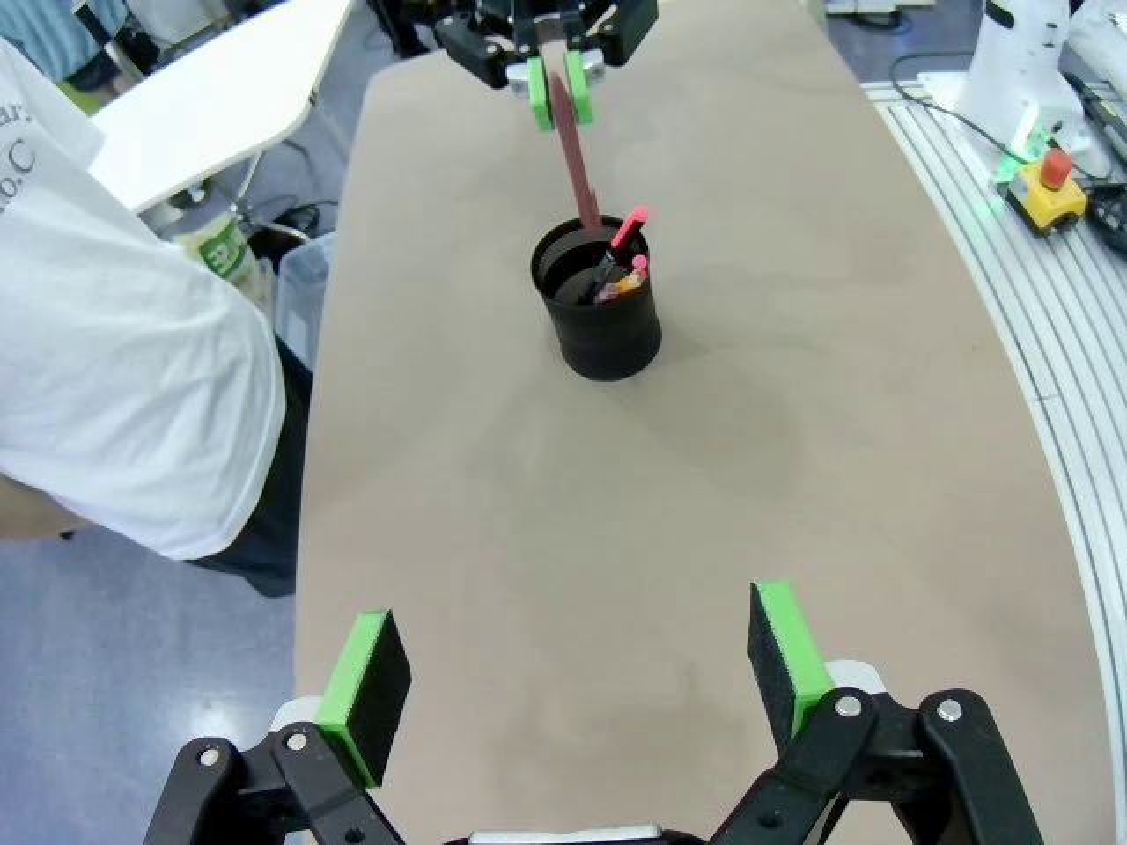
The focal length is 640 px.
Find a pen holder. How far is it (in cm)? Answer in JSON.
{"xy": [608, 338], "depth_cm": 44.3}
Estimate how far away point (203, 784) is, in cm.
8.2
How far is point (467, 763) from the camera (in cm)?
40.1
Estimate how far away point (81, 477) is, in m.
0.49
